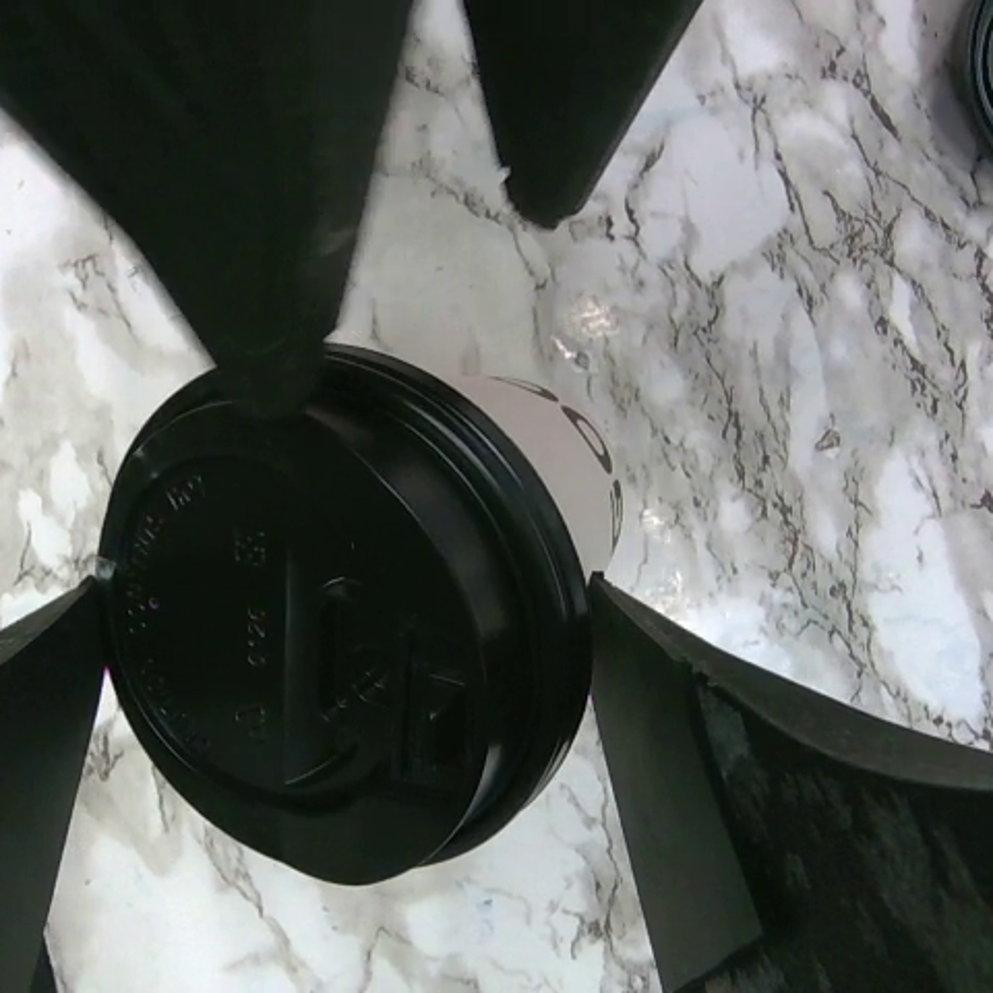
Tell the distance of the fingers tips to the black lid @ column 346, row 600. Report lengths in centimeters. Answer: That's about 2.8 centimeters.
